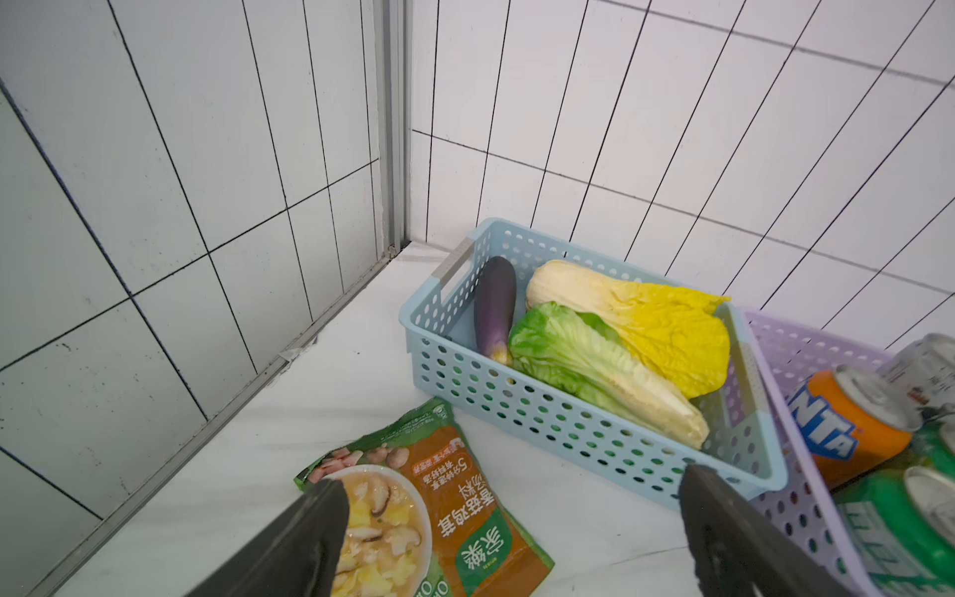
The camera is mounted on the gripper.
the green can @ (883, 494) target offset from fingertips - right: 0.254 meters, down: 0.117 meters, forward: 0.079 meters
the light blue basket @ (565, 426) lateral side vs the fingertips - right
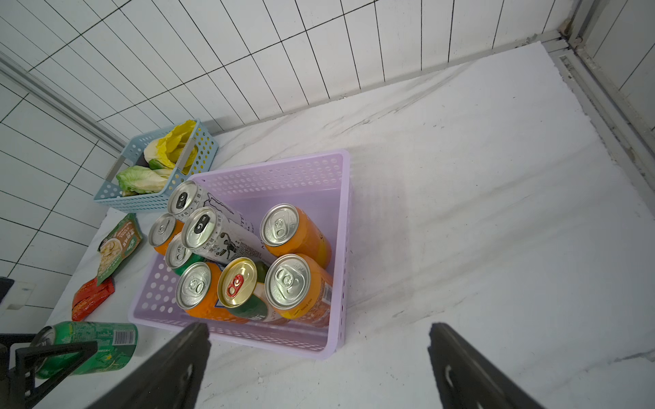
the basket @ (308, 181) lateral side vs the fingertips - left
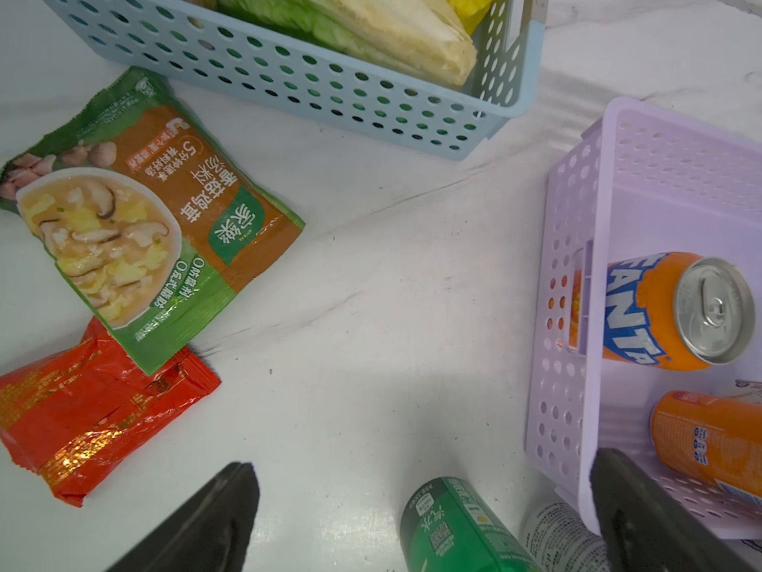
the green can @ (459, 545) lateral side vs the fingertips - right
